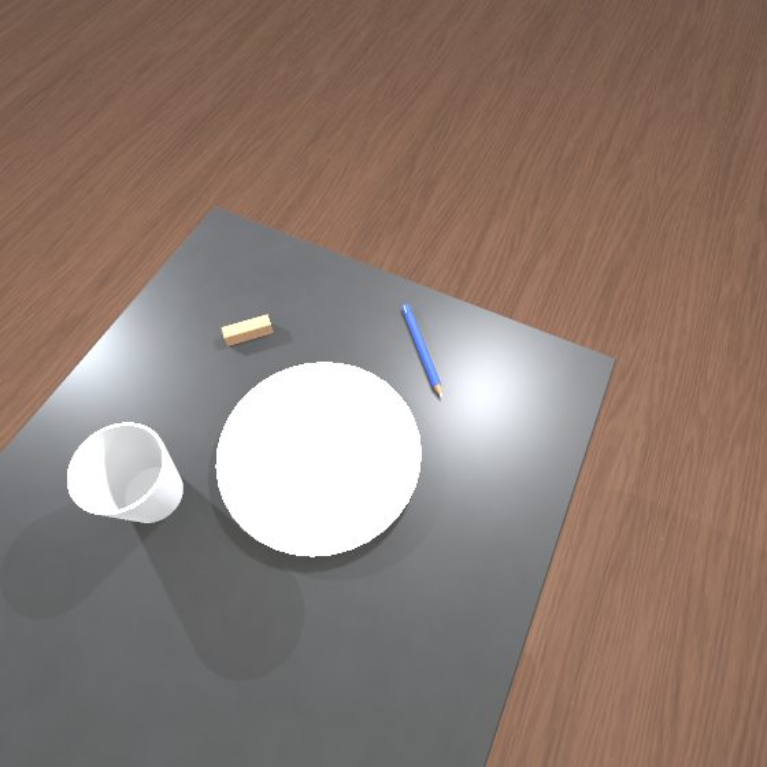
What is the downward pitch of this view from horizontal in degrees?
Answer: Roughly 62 degrees
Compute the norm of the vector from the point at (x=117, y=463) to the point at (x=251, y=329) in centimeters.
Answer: Roughly 18.7 cm
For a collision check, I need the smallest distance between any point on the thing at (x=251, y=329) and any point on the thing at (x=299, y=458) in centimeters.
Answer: Roughly 5.7 cm
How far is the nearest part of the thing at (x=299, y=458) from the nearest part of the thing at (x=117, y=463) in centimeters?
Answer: Roughly 3.3 cm
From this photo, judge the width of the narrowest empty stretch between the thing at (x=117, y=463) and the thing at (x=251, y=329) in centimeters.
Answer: Roughly 13.9 cm
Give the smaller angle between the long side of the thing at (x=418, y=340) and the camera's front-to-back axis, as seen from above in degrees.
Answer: Roughly 17 degrees
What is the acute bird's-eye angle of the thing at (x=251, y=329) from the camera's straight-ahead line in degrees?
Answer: Roughly 70 degrees
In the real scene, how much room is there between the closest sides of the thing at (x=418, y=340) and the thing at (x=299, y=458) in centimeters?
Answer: Roughly 3.8 cm
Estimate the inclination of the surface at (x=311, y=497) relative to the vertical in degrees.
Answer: Roughly 90 degrees
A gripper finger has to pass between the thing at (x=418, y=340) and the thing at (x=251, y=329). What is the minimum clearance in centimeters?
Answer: Roughly 14.6 cm
